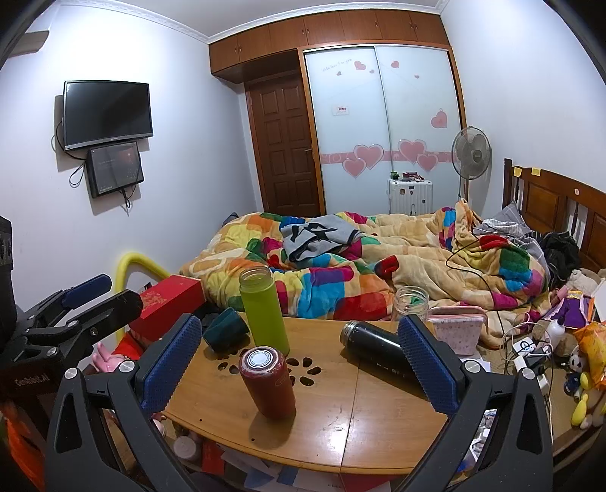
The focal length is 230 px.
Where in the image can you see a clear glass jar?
(412, 300)

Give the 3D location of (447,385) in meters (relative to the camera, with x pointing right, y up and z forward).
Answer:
(0.057, -0.051, 0.064)

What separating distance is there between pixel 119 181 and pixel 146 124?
1.539 ft

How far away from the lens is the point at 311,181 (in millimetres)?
2855

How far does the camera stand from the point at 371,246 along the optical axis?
0.913 m

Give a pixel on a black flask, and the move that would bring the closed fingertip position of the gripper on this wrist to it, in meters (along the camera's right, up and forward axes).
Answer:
[375, 350], offset (0.129, -0.129, 0.222)

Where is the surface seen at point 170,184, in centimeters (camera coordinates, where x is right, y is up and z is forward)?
(-100.6, 53.1, 160.9)

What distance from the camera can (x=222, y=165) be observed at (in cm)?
231.6

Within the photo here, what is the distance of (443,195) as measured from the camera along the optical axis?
76.72 inches

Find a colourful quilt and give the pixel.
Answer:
(360,261)

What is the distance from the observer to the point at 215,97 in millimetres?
2086

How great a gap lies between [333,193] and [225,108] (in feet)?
5.393

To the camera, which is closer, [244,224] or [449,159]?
[244,224]

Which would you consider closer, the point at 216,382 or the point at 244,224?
the point at 216,382

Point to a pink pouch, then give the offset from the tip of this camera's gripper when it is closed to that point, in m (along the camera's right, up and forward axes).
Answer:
(458, 328), offset (0.424, -0.167, 0.356)

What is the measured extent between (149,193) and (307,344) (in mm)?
1559

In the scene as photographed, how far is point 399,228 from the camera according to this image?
1110 millimetres

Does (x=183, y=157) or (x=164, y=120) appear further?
(x=183, y=157)

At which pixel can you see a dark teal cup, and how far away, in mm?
(225, 328), 444 mm

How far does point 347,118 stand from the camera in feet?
6.378

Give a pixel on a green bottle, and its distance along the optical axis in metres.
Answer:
(263, 310), 0.374 metres

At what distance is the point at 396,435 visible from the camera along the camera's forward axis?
0.778ft

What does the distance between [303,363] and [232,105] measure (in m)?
2.999
